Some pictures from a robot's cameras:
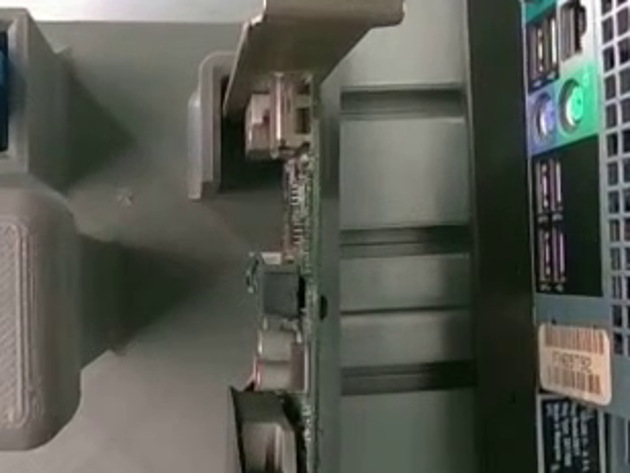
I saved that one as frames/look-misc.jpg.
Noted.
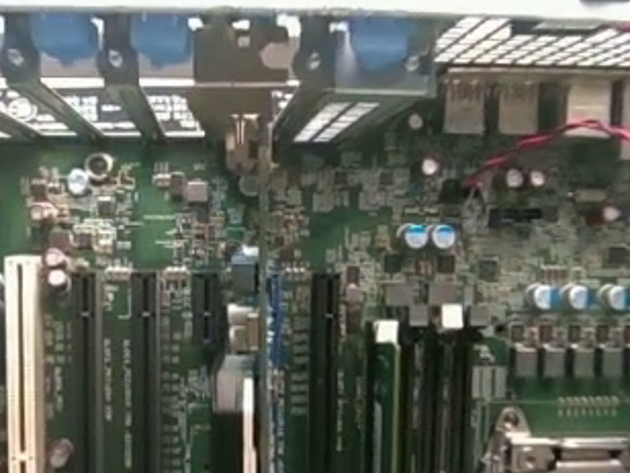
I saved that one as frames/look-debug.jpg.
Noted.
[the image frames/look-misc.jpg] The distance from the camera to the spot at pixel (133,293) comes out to 22 cm.
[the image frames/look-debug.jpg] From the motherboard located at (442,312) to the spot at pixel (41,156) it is 14 cm.
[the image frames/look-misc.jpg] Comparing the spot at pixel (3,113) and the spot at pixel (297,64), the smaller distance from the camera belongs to the spot at pixel (297,64).
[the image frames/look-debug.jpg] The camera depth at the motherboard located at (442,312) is 27 cm.
